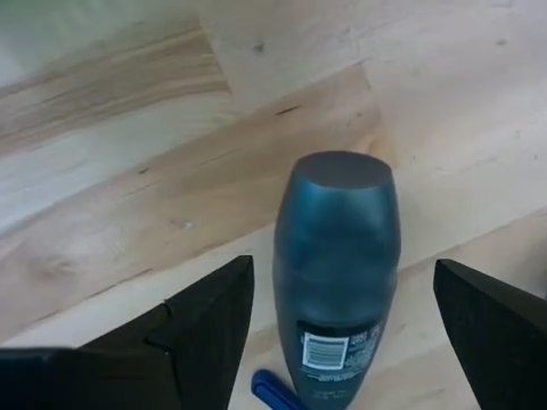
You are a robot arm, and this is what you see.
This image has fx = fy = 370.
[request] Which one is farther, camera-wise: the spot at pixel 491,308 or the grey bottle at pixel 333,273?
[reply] the grey bottle at pixel 333,273
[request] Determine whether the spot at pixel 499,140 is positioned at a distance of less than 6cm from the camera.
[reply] no
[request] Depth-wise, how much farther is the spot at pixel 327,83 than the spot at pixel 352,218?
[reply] 3.0cm
